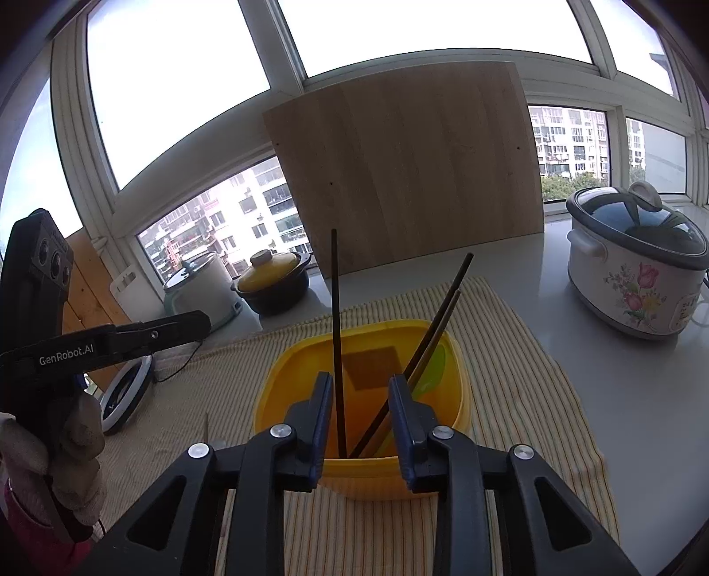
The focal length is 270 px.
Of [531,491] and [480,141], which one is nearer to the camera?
[531,491]

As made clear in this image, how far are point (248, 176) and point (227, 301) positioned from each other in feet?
1.046

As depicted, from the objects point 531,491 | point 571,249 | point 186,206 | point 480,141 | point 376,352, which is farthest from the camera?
point 186,206

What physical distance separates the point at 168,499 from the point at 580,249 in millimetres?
412

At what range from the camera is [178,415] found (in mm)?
389

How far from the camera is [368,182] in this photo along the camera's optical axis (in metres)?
0.507

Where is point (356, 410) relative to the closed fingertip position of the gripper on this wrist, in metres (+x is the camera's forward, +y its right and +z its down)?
(0.141, -0.002, 0.071)

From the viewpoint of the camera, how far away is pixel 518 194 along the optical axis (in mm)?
485

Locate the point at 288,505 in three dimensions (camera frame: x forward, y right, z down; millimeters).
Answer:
(232, -74, 215)

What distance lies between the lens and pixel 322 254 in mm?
600

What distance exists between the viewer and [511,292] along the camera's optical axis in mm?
402

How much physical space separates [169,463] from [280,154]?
60.6 cm

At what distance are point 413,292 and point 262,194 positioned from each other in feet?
1.490

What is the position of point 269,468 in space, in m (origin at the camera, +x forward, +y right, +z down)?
(0.060, -0.023, 0.042)

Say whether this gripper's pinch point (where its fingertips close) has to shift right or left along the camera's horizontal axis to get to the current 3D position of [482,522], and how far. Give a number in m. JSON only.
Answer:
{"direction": "right", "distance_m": 0.027}

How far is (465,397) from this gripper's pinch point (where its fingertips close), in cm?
6.2

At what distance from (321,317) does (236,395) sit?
204 mm

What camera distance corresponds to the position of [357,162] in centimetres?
48.6

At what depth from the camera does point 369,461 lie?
12.5cm

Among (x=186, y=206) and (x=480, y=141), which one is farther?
(x=186, y=206)

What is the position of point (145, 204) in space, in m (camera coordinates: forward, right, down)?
(0.559, -0.600, -0.292)

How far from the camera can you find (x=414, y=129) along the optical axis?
0.439m

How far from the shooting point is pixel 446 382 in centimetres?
18.7

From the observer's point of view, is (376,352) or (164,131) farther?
(164,131)

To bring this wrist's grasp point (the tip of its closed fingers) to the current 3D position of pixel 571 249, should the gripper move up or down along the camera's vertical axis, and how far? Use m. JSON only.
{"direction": "up", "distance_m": 0.125}

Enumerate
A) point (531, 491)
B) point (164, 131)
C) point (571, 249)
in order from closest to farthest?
1. point (531, 491)
2. point (571, 249)
3. point (164, 131)

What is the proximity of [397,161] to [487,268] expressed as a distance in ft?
0.890
